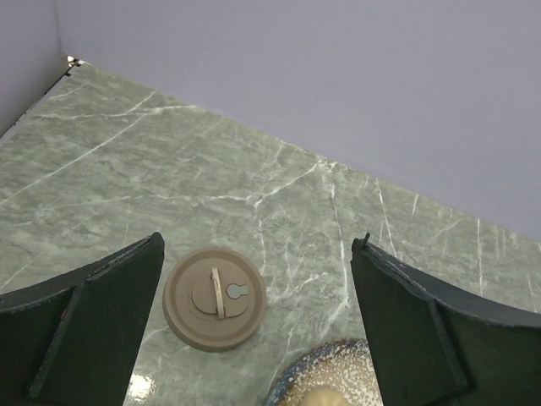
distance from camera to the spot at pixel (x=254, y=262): 16.9 in
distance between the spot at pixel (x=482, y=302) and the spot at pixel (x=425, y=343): 0.7 in
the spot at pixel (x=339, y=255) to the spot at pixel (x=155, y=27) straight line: 16.8 in
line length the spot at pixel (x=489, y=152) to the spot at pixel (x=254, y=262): 17.5 in
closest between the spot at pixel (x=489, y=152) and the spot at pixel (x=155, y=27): The spot at pixel (x=155, y=27)
